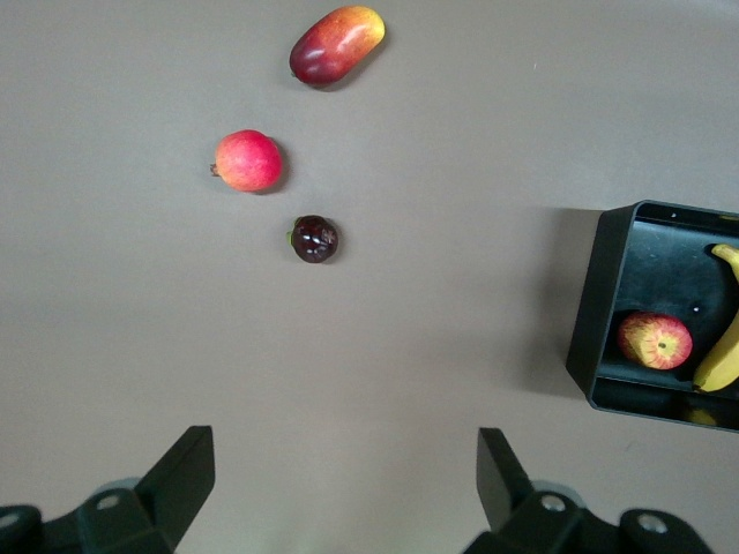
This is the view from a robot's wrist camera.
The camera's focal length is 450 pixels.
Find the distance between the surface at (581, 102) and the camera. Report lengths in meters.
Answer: Roughly 0.561 meters.
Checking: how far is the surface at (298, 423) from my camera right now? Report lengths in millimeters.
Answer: Looks like 647 millimeters.
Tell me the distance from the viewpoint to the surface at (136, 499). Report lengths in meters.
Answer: Approximately 0.107 meters.
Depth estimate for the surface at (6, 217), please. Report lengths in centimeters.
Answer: 62.6 centimeters, roughly.
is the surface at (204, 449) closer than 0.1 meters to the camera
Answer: No
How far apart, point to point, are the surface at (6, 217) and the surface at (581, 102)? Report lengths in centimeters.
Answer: That's roughly 79.5 centimeters.
